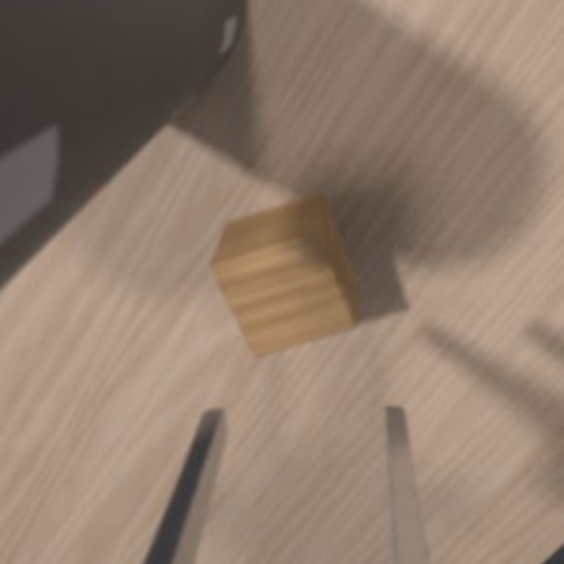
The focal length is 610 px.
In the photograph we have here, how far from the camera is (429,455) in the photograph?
22.4 centimetres

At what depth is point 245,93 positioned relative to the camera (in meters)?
0.167

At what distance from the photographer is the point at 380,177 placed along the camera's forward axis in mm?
174

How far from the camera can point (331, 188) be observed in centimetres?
17.7

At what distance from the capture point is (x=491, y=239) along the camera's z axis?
0.593 feet

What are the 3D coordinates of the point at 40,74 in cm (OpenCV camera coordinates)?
(-1.8, -1.6, 5.0)

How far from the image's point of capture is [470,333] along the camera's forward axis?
197 mm

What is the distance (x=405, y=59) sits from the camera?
158 millimetres

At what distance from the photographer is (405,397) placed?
212mm

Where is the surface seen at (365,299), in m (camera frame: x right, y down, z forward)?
(0.027, 0.005, 0.195)
